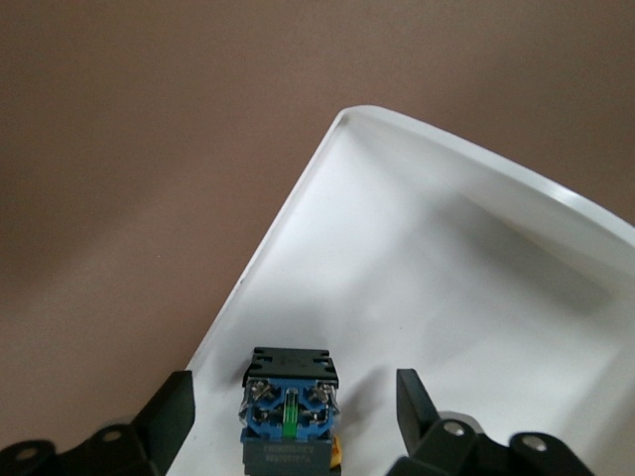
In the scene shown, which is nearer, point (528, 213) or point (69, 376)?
point (528, 213)

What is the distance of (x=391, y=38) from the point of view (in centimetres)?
35.6

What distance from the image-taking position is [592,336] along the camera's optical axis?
0.604ft

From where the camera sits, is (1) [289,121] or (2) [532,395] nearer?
(2) [532,395]

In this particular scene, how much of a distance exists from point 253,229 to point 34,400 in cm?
27.1

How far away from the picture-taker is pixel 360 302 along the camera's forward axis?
6.86 inches

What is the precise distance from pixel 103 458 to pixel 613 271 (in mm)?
188

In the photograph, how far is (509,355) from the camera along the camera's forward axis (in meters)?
0.184

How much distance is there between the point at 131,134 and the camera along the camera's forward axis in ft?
1.138

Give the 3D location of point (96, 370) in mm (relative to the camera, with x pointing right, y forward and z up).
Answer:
(-218, 372, -128)

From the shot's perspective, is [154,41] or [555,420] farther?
[154,41]

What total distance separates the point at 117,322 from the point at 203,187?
15.6 cm

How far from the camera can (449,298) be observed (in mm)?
179

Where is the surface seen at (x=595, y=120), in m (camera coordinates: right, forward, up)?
(0.278, 0.383, 0.120)

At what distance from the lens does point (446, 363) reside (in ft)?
0.592

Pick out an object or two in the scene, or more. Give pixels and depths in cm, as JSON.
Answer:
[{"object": "button", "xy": [287, 412], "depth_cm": 14.3}, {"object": "drawer floor", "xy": [445, 258], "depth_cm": 17.7}]

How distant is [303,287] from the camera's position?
0.170 m

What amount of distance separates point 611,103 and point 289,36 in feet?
1.073
